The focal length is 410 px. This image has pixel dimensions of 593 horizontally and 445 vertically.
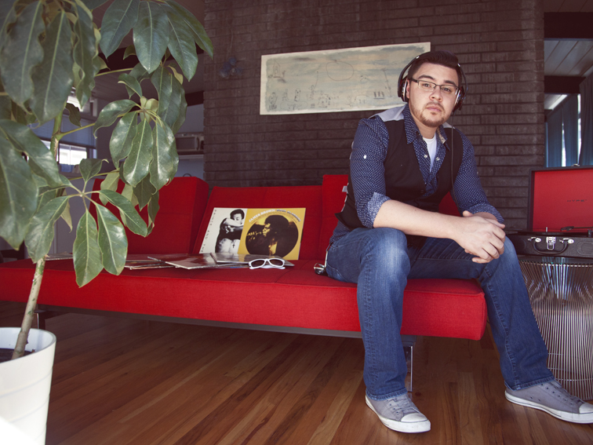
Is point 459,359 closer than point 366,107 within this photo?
Yes

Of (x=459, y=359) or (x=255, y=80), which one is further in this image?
(x=255, y=80)

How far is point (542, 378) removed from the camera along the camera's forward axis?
1.30 m

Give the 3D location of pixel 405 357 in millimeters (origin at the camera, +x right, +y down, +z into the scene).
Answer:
(365, 452, 1360)

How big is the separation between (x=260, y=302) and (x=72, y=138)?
8.49 meters

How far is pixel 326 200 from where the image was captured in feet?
7.49

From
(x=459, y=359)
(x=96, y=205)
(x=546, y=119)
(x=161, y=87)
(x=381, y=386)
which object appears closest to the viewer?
(x=96, y=205)

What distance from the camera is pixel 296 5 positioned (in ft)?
11.7

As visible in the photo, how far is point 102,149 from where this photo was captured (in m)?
8.87

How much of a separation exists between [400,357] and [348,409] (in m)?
0.28

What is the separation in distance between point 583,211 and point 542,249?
506mm

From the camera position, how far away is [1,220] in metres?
0.64

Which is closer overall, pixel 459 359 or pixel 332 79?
pixel 459 359

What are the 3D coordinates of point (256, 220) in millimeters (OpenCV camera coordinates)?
(-232, -9, 2383)

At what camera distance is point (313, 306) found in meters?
1.48

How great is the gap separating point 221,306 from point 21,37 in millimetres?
1144

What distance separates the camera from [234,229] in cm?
238

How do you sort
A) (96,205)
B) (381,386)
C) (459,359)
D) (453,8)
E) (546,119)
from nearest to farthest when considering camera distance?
(96,205) < (381,386) < (459,359) < (453,8) < (546,119)

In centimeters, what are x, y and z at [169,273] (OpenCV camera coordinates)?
(-53, 21, 173)

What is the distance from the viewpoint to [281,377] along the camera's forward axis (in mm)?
1654

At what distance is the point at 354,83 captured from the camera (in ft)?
11.1

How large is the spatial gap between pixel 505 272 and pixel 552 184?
821 millimetres

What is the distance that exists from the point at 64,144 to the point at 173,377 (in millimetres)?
8207
